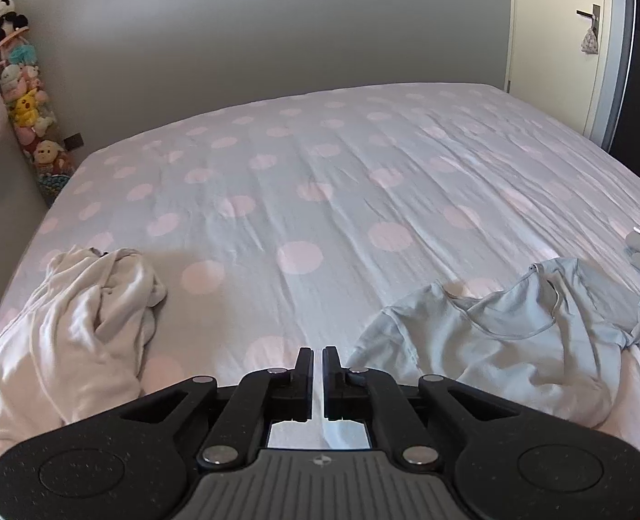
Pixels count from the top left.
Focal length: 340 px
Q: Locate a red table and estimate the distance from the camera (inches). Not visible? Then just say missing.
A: missing
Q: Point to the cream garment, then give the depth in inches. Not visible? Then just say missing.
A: (87, 326), 13.4 in
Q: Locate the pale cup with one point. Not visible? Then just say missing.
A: missing
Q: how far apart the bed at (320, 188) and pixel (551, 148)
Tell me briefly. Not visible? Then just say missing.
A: About 27.8 in, straight-line.
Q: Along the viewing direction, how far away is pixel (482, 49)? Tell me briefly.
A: It's roughly 73.8 in from the lens.
